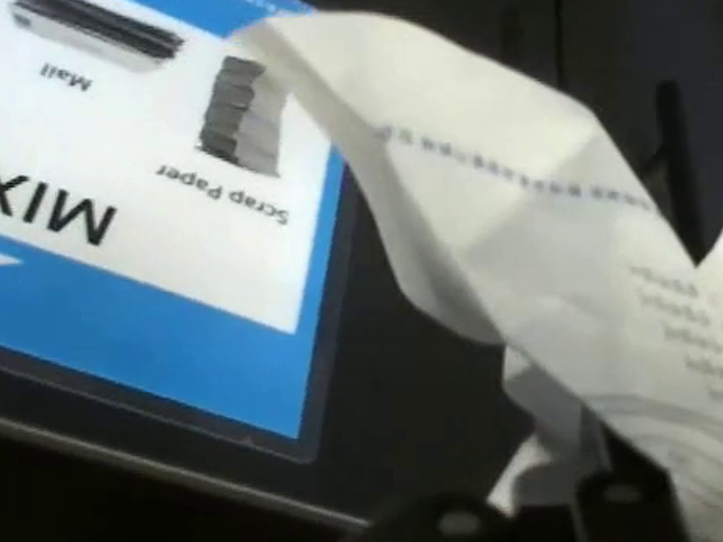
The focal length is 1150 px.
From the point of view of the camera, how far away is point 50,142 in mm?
377

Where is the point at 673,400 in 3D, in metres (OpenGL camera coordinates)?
(0.040, -0.017, -0.144)

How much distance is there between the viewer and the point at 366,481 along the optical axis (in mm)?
340

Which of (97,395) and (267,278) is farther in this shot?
(267,278)

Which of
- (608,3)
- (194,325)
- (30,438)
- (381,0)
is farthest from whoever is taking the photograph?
(608,3)

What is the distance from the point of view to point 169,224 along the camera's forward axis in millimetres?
374

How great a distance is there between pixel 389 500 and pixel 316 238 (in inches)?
3.93

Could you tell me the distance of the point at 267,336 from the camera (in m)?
0.359

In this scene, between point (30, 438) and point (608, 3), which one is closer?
point (30, 438)

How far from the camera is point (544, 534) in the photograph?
0.126m

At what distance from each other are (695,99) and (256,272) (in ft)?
0.931

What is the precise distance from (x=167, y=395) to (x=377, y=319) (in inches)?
3.14

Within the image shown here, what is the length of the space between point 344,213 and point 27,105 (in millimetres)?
110

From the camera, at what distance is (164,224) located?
374 millimetres

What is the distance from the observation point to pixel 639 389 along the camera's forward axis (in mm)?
145

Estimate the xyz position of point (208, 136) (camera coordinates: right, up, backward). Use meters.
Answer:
(-0.053, 0.047, -0.407)

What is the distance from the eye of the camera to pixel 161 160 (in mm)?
391

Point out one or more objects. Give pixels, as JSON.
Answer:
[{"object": "paper", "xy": [562, 250]}]
